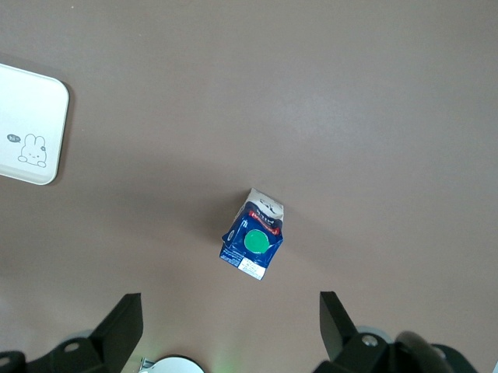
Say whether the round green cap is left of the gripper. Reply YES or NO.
NO
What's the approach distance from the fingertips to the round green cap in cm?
About 25.8 centimetres.
